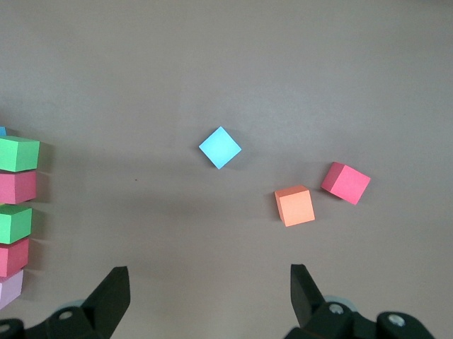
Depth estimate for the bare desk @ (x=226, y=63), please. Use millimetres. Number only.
564
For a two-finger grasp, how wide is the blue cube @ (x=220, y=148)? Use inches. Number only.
2.4
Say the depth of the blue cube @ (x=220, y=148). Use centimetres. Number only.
52.8
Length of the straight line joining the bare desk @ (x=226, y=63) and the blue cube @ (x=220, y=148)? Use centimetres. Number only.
18.2
